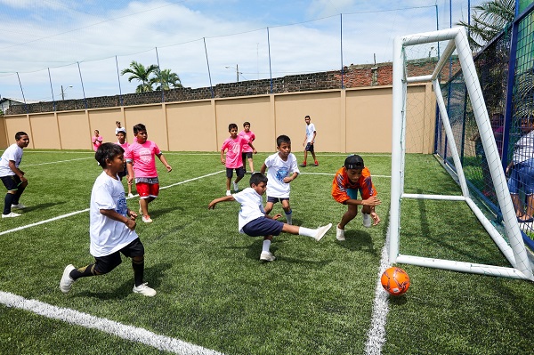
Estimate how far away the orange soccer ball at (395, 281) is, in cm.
288.5
